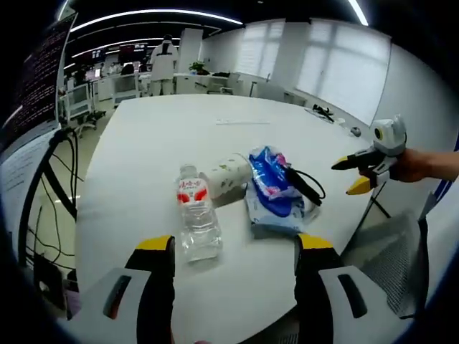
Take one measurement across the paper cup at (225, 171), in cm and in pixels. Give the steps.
True size ≈ 5.2 cm
Endpoints: (220, 161), (234, 187)
Size in the image = √((234 - 220)² + (187 - 161)²) = 30 px
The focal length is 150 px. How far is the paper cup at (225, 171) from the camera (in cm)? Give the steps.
Depth = focal length × true size / size in the image = 150 × 5.2 / 30 = 26.0 cm
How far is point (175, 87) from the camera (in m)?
2.568
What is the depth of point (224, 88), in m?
2.886
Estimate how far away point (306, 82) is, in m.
2.302
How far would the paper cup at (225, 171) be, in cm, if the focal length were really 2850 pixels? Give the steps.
Depth = focal length × true size / size in the image = 2850 × 5.2 / 30 = 494.0 cm
